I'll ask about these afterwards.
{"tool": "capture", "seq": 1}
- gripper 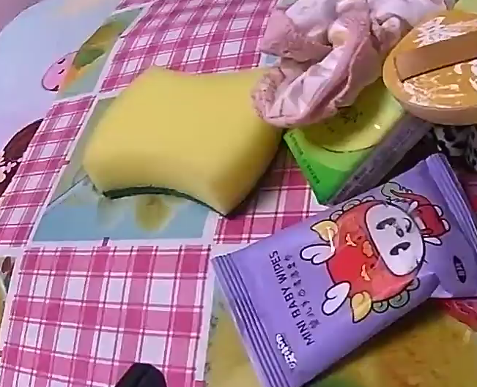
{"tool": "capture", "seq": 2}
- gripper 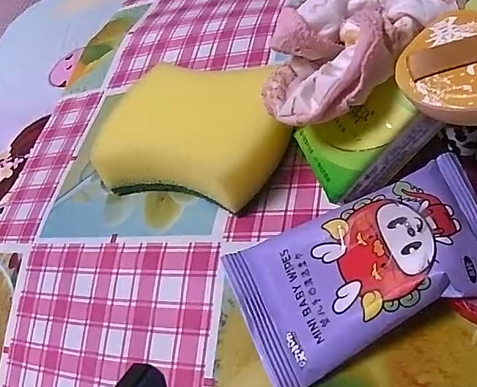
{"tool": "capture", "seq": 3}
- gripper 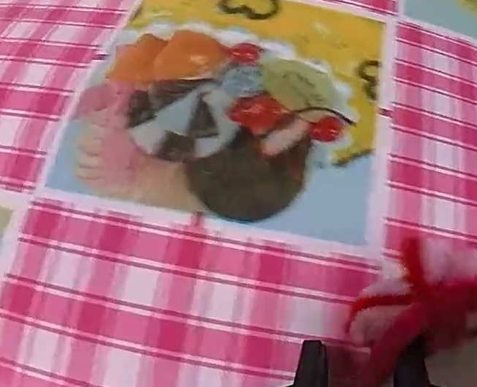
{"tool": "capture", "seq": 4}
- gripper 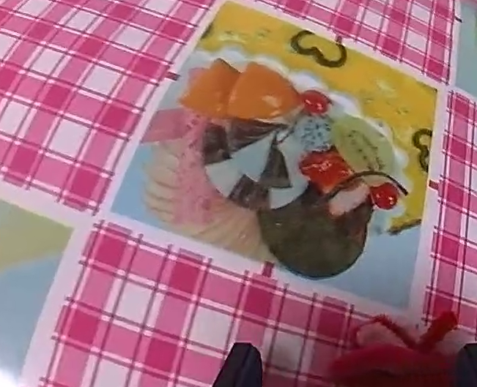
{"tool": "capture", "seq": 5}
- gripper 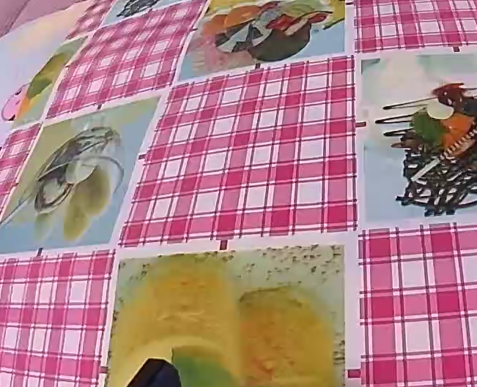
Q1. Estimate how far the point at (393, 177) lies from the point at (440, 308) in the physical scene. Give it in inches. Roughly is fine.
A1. 3 inches

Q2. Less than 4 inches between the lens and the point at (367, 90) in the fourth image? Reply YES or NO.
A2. NO

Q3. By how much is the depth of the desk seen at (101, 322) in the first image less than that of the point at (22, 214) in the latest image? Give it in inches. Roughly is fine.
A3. 3 inches

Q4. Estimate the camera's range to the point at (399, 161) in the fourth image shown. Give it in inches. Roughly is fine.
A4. 7 inches

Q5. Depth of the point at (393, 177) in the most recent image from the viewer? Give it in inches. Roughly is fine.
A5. 8 inches

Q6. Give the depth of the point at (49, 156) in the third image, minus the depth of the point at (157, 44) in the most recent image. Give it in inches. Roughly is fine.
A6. -7 inches

